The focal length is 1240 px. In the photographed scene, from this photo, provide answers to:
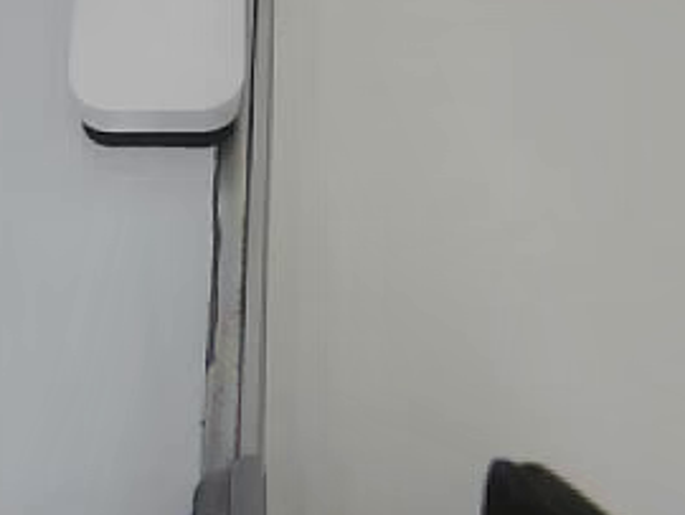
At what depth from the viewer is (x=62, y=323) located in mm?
385

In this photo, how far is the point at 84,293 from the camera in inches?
15.45

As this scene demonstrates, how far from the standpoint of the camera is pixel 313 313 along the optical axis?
407 mm

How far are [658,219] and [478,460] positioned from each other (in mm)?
116

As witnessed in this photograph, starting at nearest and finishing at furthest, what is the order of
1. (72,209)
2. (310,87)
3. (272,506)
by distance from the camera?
1. (272,506)
2. (72,209)
3. (310,87)

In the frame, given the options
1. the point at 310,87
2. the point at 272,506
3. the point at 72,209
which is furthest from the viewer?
the point at 310,87

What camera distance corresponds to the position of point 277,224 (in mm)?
427

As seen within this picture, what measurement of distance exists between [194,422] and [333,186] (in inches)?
4.41

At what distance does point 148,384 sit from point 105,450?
25mm

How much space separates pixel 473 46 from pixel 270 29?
0.252 ft

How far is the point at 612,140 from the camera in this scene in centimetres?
46.1

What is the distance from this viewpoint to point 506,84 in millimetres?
475

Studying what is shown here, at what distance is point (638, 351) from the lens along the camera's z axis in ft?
1.340

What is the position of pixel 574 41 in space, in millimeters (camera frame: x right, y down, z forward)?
(86, -81, 490)

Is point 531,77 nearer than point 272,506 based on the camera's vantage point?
No

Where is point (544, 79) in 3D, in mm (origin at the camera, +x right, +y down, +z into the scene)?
(73, -65, 477)

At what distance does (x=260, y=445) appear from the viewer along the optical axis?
36.9 centimetres

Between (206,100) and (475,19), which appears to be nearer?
(206,100)

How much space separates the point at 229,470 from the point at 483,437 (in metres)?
0.080

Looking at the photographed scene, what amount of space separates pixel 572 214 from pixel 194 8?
15.5 cm

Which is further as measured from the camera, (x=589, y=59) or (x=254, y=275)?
(x=589, y=59)

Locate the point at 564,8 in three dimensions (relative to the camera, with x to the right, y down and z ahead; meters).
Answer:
(0.084, -0.096, 0.501)

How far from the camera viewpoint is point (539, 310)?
41.5 centimetres
